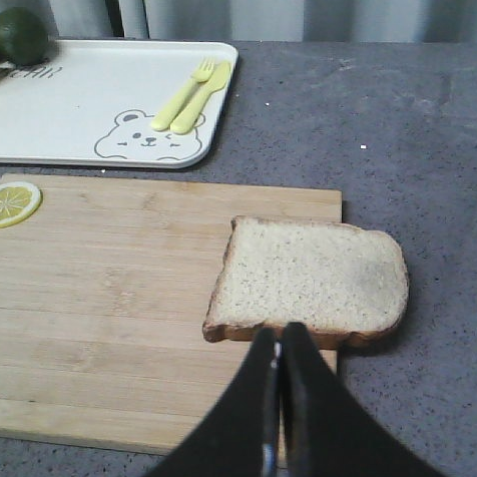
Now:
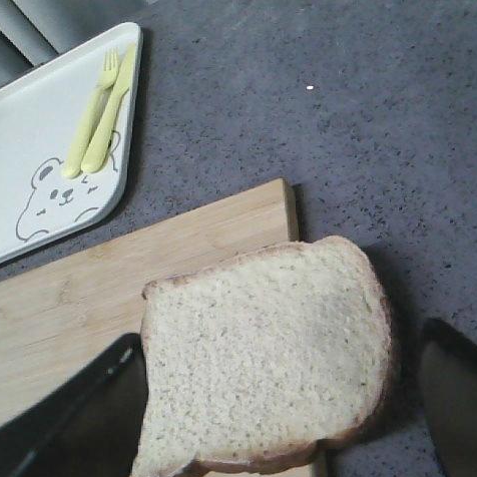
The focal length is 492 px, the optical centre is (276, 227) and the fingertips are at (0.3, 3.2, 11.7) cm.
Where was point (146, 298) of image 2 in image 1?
[235, 223]
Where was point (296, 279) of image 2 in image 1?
[350, 246]
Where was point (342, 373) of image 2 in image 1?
[373, 303]
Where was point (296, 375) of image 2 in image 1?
[343, 296]
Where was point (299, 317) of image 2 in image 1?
[349, 267]
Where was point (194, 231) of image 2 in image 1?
[268, 200]
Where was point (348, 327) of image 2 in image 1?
[381, 281]
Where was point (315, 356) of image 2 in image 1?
[357, 290]
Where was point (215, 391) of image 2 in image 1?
[284, 290]
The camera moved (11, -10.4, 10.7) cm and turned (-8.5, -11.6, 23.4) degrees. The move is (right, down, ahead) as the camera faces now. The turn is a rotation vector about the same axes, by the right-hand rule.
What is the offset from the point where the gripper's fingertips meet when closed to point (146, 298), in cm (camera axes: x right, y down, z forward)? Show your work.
Match in image 1: (235, 223)
Lens distortion: small
Without the rotation = (235, 223) rotated by (8.5, 11.6, -23.4) degrees = (319, 148)
Disparity in x = 319 - 146 = 173 px
Pixels from centre = 319 - 276 = 43 px
Depth = (focal length * move right - pixels from centre * move ahead) / disparity = (492 * 11 - 43 * 10.7) / 173 = (5412 - 460.1) / 173 = 4951.9 / 173 = 28.6 cm
Right of the camera = (x - centre x) * depth / focal length = (146 - 276) * 28.6 / 492 = -7.6 cm
Down from the camera = (y - centre y) * depth / focal length = (298 - 227) * 28.6 / 492 = 4.1 cm
From the fingertips = (right, down, depth) - fingertips = (-7.6, 4.1, 28.6) - (0.3, 3.2, 11.7) = (-7.9, 0.9, 16.9) cm
Between the fingers? no
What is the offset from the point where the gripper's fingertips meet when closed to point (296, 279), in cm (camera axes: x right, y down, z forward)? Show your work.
Match in image 1: (350, 246)
Lens distortion: small
Without the rotation = (350, 246) rotated by (8.5, 11.6, -23.4) degrees = (441, 120)
Disparity in y = 120 - 279 = -159 px
Pixels from centre = 120 - 227 = -107 px
Depth = (focal length * move down - pixels from centre * move ahead) / disparity = (492 * (-10.4) - (-107) * 10.7) / (-159) = (-5116.8 - (-1144.9)) / (-159) = -3971.9 / (-159) = 25.0 cm
Right of the camera = (x - centre x) * depth / focal length = (296 - 276) * 25.0 / 492 = 1.0 cm
Down from the camera = (y - centre y) * depth / focal length = (279 - 227) * 25.0 / 492 = 2.6 cm
From the fingertips = (right, down, depth) - fingertips = (1.0, 2.6, 25.0) - (0.3, 3.2, 11.7) = (0.7, -0.6, 13.3) cm
Between the fingers? no
